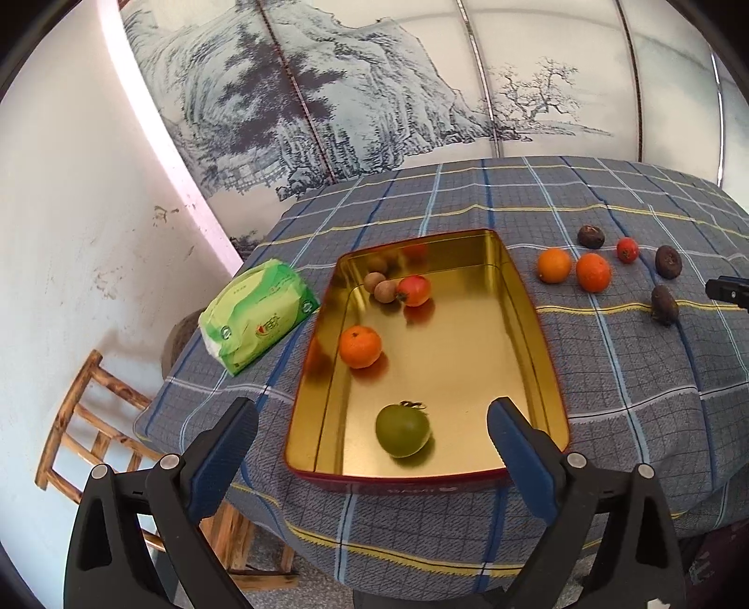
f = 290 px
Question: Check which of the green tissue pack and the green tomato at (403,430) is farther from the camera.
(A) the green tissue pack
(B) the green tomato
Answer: A

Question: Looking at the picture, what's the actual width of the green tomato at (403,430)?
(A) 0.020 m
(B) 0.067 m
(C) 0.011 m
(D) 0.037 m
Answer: D

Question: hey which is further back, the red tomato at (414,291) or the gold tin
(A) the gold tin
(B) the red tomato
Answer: B

